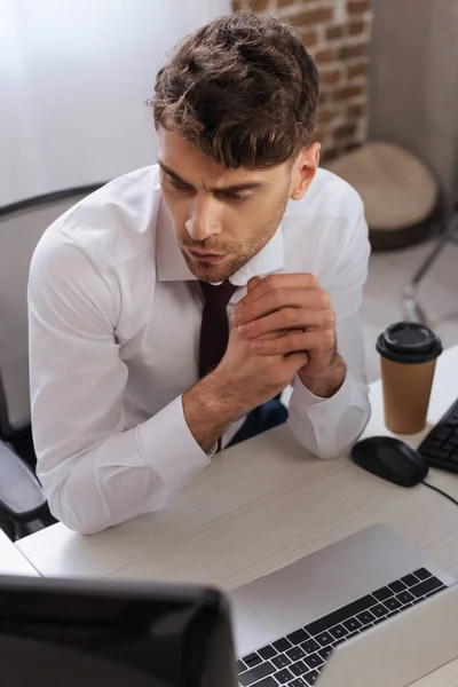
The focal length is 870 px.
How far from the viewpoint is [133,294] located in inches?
49.0

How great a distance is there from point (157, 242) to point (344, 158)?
2286 mm

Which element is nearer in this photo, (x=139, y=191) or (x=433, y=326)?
(x=139, y=191)

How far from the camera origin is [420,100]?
3359mm

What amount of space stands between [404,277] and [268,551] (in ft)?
7.20

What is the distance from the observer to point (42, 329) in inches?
46.4

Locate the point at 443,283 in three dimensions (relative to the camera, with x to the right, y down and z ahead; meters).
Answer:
(0.77, -0.22, 3.13)

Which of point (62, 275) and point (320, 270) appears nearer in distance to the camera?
point (62, 275)

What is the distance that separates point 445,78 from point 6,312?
2.32m

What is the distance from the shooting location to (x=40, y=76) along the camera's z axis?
2537 mm

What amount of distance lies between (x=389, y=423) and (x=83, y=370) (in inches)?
18.6

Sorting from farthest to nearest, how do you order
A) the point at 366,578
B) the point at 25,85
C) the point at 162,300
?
the point at 25,85
the point at 162,300
the point at 366,578

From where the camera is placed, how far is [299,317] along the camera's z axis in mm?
1115

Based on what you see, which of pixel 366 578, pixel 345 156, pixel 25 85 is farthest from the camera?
pixel 345 156

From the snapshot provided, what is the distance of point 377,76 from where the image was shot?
136 inches

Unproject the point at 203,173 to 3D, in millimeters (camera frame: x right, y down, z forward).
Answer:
(-31, -207, 1067)

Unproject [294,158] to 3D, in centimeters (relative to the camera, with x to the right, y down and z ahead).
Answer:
(9, -24, 115)

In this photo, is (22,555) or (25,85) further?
(25,85)

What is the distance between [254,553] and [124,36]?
77.5 inches

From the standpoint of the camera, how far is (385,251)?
3.34 m

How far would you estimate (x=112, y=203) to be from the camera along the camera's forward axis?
4.19 feet

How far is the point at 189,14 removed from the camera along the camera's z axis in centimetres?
273

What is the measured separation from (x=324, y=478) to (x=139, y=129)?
6.01ft
